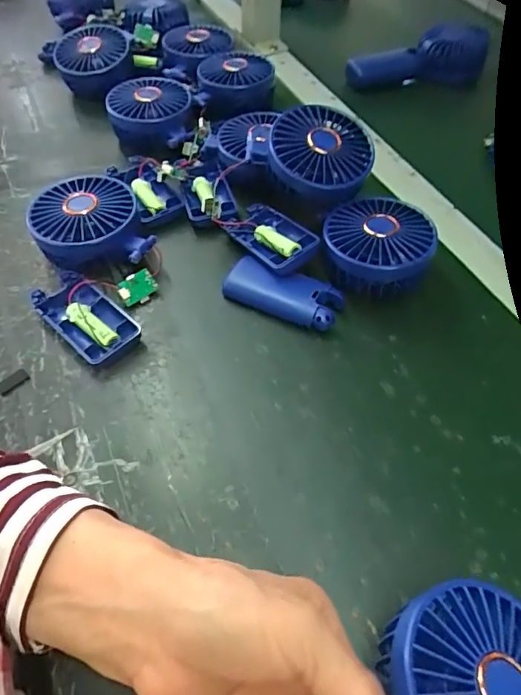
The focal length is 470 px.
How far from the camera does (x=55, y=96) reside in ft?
1.902

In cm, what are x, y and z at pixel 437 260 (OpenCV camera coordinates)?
(14.5, -7.2, 39.0)

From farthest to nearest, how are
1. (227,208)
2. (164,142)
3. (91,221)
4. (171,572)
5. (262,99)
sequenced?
(262,99), (164,142), (227,208), (91,221), (171,572)

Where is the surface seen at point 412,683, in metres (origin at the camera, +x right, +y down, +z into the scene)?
(0.062, 0.137, 0.193)

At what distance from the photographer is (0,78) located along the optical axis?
0.573m

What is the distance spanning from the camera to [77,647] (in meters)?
0.195

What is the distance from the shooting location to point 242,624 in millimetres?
174

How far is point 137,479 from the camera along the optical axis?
0.995 ft

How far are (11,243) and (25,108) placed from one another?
241mm

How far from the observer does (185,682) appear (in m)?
0.184

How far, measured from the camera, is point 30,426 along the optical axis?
0.326m

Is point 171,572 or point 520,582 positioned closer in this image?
point 171,572

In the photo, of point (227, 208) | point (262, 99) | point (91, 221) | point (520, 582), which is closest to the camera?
point (520, 582)

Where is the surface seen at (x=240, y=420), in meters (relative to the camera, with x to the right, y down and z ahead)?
(-0.014, 0.051, 0.328)

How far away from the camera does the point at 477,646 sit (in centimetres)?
20.9

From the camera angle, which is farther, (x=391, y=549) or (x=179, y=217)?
(x=179, y=217)

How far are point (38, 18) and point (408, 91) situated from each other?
517 mm

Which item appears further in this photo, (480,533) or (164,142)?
(164,142)

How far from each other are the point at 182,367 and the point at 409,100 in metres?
0.520

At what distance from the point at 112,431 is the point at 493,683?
0.249m

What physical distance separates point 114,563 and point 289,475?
0.132 meters

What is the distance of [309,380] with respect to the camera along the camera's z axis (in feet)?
1.159

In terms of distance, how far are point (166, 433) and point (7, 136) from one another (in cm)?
41.9
